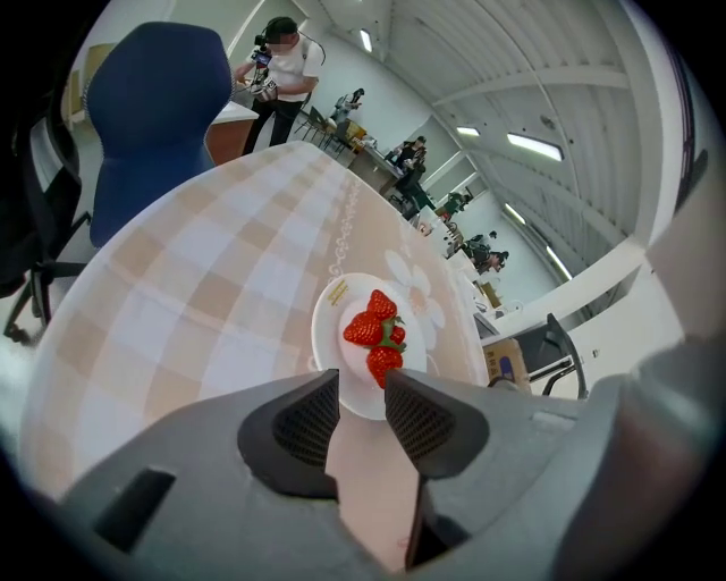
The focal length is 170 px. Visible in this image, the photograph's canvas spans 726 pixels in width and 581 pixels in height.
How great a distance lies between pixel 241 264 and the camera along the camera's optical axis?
0.12 m

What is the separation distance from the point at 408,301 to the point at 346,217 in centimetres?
16.9

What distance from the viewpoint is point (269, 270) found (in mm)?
141

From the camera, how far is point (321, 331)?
14.6 centimetres

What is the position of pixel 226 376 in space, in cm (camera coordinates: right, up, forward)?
(-8.7, -5.7, 8.4)

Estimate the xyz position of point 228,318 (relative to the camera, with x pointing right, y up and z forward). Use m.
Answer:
(-0.095, -0.022, 0.102)

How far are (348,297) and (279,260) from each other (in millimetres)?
81

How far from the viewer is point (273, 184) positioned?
0.19 m

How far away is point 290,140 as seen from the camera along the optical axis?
239.1cm

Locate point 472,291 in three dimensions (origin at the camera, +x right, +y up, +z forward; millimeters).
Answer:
(1082, -42, 1537)

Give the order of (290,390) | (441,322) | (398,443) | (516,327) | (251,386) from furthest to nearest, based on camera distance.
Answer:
(516,327), (441,322), (398,443), (251,386), (290,390)

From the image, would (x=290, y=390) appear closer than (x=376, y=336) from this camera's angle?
Yes

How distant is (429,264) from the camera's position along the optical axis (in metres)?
0.41

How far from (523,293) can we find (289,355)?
5.84 metres

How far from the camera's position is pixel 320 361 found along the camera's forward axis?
0.428ft

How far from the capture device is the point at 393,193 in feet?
13.34

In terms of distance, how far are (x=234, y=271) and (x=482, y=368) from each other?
50.1cm

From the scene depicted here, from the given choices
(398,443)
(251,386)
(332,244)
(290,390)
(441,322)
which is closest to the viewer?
(290,390)

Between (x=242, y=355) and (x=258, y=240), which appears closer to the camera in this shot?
(x=242, y=355)

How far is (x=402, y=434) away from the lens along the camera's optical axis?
78 mm

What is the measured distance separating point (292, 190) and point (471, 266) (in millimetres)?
1873

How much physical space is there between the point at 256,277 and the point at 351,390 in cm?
12.6
